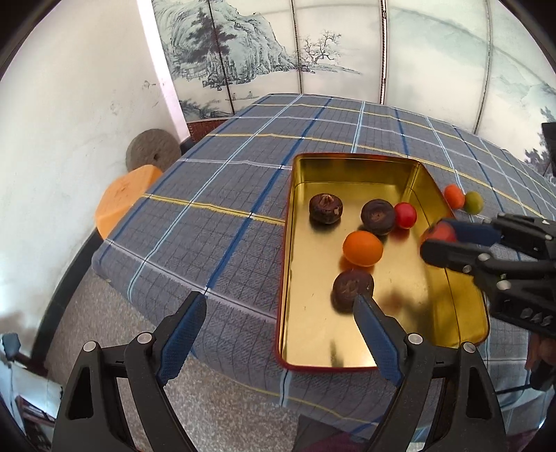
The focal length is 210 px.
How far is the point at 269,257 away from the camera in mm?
225

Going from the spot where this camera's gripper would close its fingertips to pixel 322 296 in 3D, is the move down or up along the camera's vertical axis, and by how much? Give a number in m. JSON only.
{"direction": "down", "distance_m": 0.022}

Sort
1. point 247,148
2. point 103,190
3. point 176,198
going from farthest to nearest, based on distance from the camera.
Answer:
point 103,190 > point 247,148 > point 176,198

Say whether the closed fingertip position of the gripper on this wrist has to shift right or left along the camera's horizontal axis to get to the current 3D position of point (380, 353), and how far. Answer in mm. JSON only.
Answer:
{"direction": "right", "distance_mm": 43}

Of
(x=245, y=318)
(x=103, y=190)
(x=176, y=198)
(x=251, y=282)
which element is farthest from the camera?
(x=103, y=190)

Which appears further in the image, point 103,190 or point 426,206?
point 103,190

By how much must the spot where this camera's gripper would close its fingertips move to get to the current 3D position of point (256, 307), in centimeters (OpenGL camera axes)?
(-2.1, -3.2, -6.0)

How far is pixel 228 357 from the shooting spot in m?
0.169

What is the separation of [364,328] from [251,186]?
0.255 metres

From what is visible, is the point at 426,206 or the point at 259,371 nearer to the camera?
the point at 259,371

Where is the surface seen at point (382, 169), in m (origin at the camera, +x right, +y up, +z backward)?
(0.140, 0.089, -0.255)

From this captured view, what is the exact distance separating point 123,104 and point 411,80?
169.9 cm

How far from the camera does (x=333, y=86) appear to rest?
86.9 cm

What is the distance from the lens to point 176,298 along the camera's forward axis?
20.3cm

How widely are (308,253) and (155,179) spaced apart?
0.767 meters

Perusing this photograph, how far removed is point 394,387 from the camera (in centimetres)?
12.6

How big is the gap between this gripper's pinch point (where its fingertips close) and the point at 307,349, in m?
0.073

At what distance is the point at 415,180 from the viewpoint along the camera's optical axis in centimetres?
24.6

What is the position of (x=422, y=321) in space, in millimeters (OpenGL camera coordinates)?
(136, -81, -157)

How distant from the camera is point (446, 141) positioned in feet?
1.203

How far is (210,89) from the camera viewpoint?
117.3 cm

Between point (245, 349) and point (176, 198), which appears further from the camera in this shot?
point (176, 198)

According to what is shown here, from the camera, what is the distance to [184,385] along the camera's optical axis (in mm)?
628

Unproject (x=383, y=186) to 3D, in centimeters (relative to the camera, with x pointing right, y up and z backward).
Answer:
(14.8, 7.0, -27.2)

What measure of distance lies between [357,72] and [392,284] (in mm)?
998

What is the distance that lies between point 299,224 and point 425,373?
0.210m

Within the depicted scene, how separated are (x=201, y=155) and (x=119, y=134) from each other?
126.5 cm
